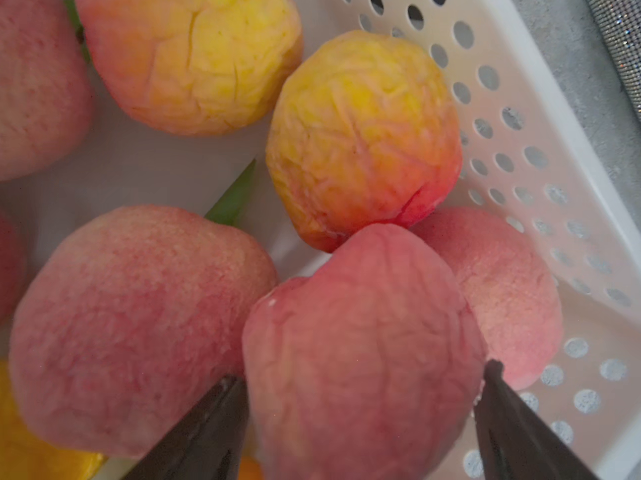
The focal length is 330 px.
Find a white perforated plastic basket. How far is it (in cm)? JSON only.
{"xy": [609, 394], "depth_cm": 11.8}
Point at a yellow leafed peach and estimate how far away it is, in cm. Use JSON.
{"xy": [189, 16], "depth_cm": 8.8}
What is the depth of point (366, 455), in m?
0.066
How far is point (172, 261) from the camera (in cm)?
9.3
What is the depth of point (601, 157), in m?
0.191
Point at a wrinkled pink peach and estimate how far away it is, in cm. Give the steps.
Position in the image: (364, 346)
Edge pixels: (244, 352), (484, 352)
Size in pixels = 484 - 244 = 240 px
Actual size ≈ 5.7 cm
Distance from the camera = focal length * actual size / size in pixels = 330 * 5.7 / 240 = 7.8 cm
